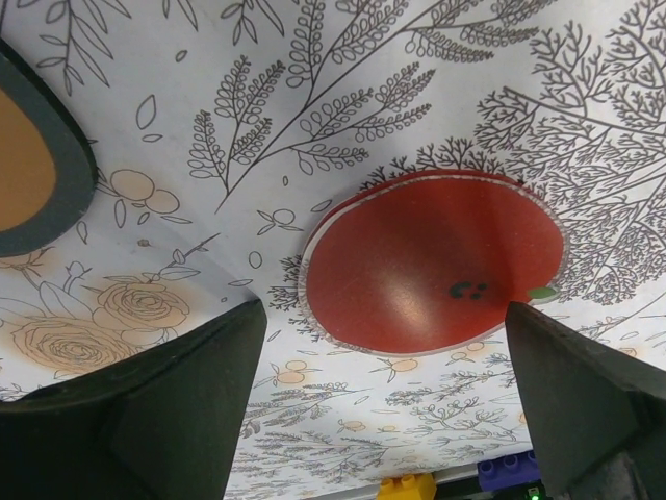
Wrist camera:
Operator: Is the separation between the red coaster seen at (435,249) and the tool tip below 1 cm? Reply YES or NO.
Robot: NO
